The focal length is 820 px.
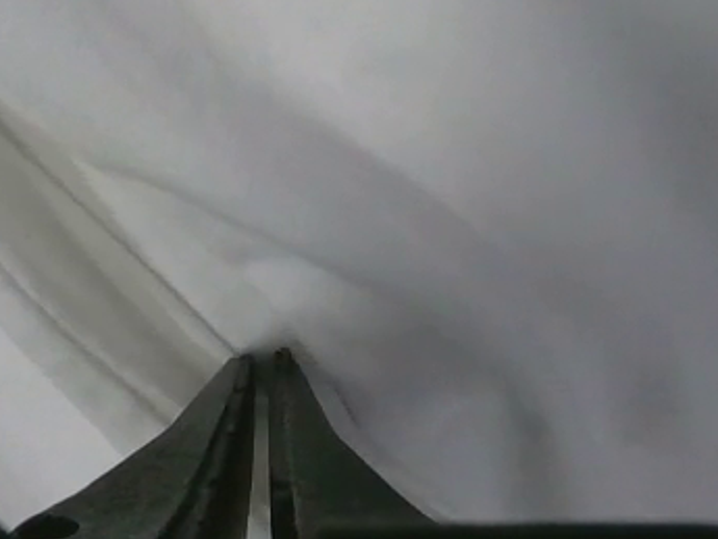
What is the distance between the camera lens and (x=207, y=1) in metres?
0.110

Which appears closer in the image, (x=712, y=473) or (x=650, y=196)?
(x=650, y=196)

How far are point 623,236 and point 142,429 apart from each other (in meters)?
0.096

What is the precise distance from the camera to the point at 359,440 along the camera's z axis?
0.477ft

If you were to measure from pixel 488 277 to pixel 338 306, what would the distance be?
0.024 m

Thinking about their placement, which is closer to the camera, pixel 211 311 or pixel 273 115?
pixel 273 115

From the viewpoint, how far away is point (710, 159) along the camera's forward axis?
11.4 centimetres

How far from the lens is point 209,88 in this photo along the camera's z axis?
116mm

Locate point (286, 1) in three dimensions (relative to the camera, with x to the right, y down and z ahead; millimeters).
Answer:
(-10, -36, 109)

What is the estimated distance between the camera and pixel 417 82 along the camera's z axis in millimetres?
111

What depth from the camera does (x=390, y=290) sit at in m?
0.129

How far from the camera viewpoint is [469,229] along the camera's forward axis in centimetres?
12.0

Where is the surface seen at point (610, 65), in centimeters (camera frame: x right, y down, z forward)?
(3.2, -2.6, 10.8)

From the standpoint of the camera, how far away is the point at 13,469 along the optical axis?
0.170 metres

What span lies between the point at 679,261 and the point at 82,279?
3.83 inches

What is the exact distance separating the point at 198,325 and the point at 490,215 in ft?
0.181

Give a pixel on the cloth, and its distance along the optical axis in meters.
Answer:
[483, 94], 0.111 meters
